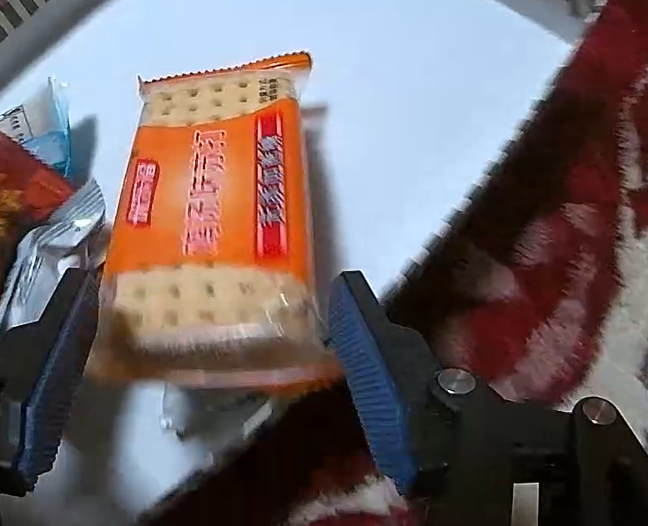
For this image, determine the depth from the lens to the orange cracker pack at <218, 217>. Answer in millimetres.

143mm

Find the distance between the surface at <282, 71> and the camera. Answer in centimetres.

17.3cm

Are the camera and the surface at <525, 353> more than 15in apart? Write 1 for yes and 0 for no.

0

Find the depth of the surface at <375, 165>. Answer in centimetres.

19.4cm

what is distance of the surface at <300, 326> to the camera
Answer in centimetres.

12.8cm

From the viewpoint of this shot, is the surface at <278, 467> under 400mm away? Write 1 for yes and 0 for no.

1

